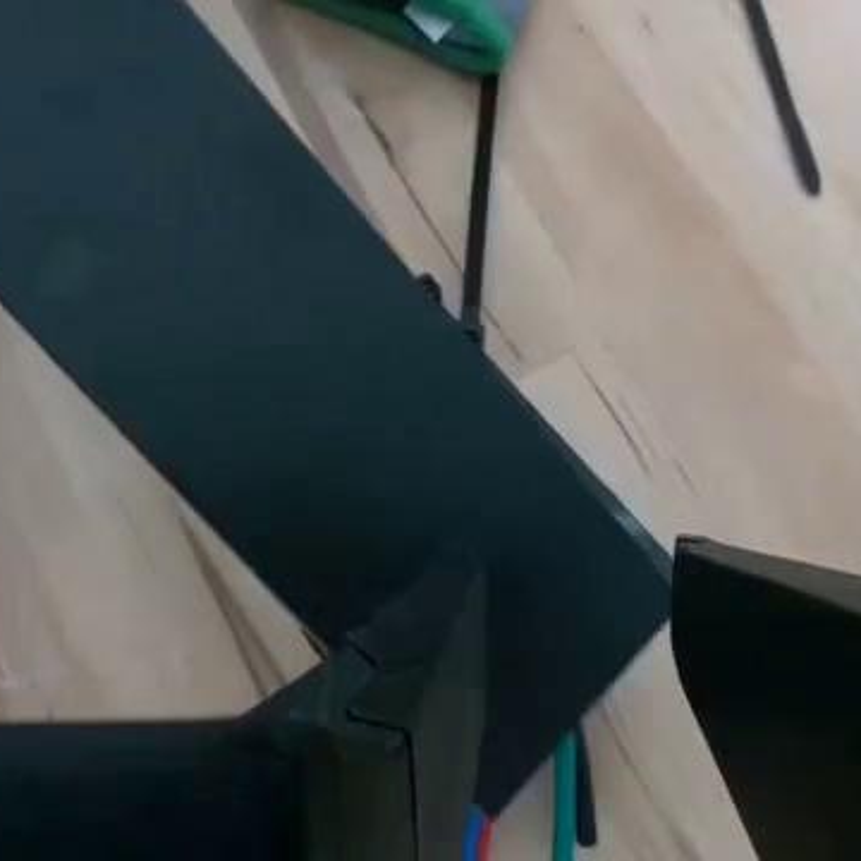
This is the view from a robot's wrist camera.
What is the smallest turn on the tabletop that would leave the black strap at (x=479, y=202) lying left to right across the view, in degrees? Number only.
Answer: 86
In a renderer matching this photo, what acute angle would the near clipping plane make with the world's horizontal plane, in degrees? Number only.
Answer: 15
